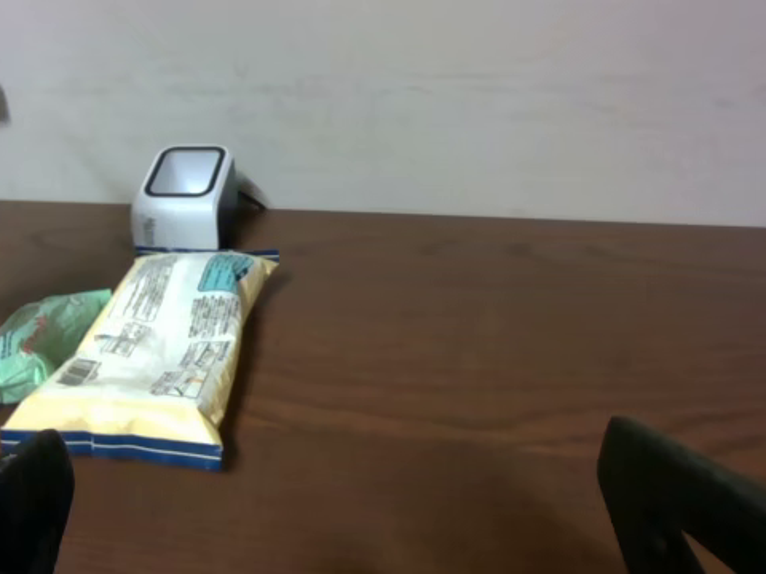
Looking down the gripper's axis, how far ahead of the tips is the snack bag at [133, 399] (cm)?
17.0 centimeters.

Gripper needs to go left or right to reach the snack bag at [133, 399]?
Left.

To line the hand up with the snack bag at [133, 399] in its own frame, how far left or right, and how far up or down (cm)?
11.1 centimeters left / 11.2 centimeters down.

